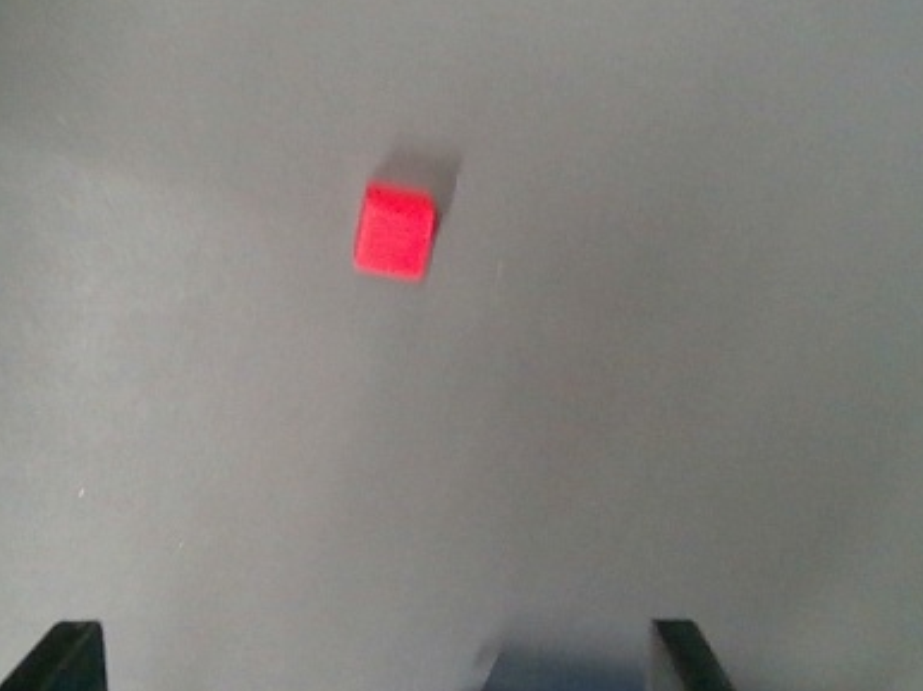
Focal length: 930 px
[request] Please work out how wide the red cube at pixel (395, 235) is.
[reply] 3.8 cm
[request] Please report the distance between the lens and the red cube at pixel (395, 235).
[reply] 47.2 cm
